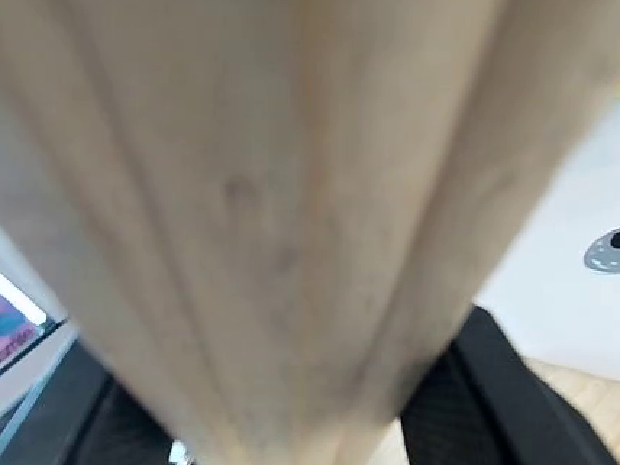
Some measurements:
When the spot at (606,383) and the spot at (459,359) are compared by distance to the camera, the closer is the spot at (459,359).
The estimated depth of the spot at (512,161) from the camera is 4.9 cm.
From the spot at (512,161) to the spot at (441,176) it is 0.7 cm.
The spot at (612,158) has a depth from the camera of 48.8 cm.
Between the spot at (604,377) and the spot at (232,107), the one lying at greater depth is the spot at (604,377).
The 3D distance between the spot at (604,377) and the spot at (606,383) comes to 0.5 cm.
From the viewpoint of this photo, the spot at (441,176) is 4.8 cm away.
